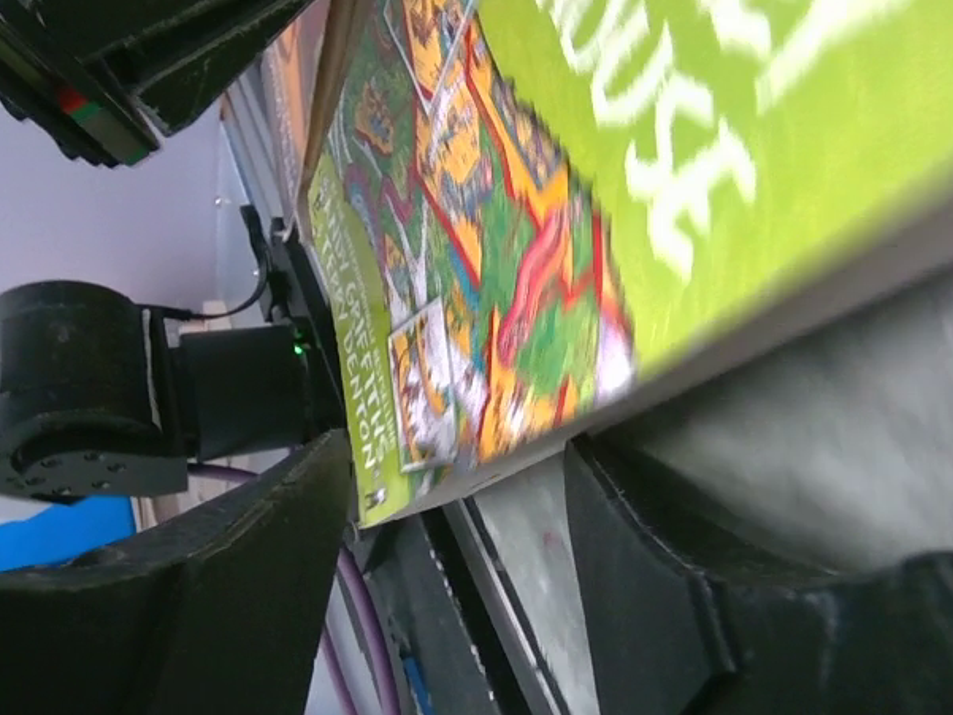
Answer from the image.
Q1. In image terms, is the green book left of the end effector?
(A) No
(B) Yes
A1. A

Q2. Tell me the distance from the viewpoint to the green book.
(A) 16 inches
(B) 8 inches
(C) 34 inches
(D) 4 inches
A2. D

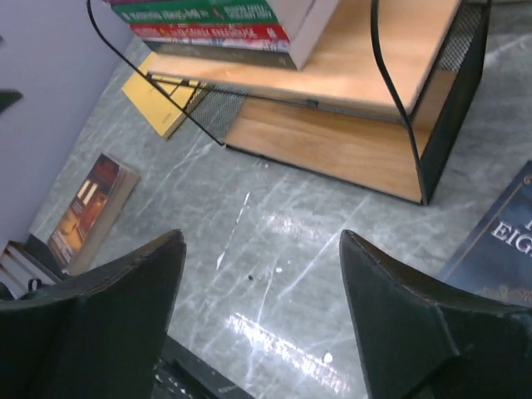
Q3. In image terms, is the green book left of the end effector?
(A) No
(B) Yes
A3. B

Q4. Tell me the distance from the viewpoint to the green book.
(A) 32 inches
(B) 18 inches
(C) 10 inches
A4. C

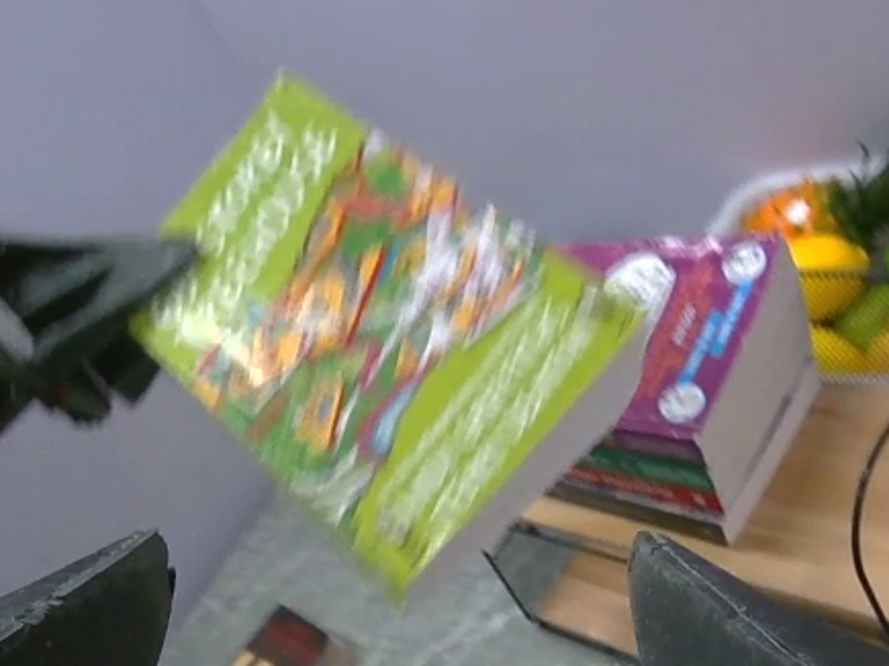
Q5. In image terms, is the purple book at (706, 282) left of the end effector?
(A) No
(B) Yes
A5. A

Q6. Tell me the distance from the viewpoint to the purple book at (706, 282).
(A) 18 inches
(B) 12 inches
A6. A

